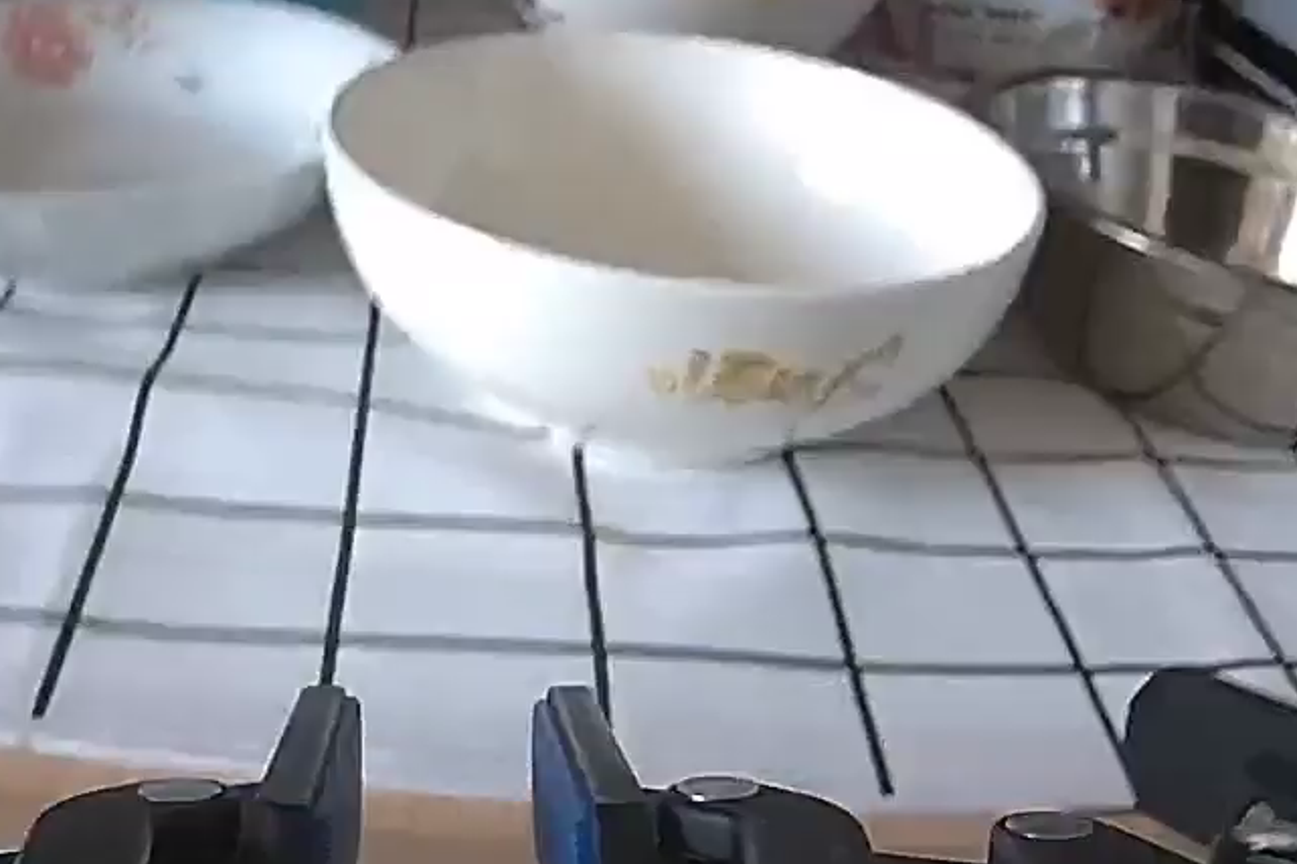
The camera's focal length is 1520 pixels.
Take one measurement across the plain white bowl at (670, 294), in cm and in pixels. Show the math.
True size ≈ 13.7 cm
Edge pixels: (339, 228), (1022, 273)
Size in pixels = sqrt((1022 - 339)^2 + (273 - 228)^2) = 684 px
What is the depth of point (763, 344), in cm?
26.9
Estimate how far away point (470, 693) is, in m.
0.26
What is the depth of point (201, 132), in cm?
47.3
